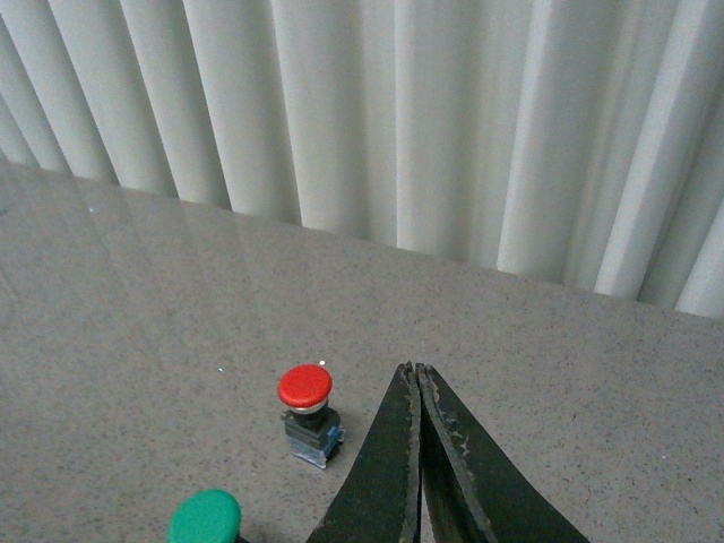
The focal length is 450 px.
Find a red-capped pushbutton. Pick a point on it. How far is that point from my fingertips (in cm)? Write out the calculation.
Where the fingertips would meet: pixel (397, 378), depth ≈ 10.0 cm
Red-capped pushbutton: pixel (306, 385), depth ≈ 31.6 cm
Forward = object depth - fingertip depth = 31.6 - 10.0 = 21.6 cm
Right of the fingertips ≈ -4.7 cm
Down from the fingertips ≈ 5.4 cm
Distance = √(forward² + right² + down²) = √(21.6² + (-4.7)² + 5.4²) = 22.8 cm
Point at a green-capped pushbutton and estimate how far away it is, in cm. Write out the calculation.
Pixel: (209, 517)
Opposite edges: (173, 516), (241, 516)
Size in the image = 241 - 173 = 68 px
Real size ≈ 3.7 cm
Depth = focal length × real size / size in the image = 450 × 3.7 / 68 = 24.5 cm
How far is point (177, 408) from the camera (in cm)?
40.9
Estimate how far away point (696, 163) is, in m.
0.435
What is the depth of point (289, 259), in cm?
61.8
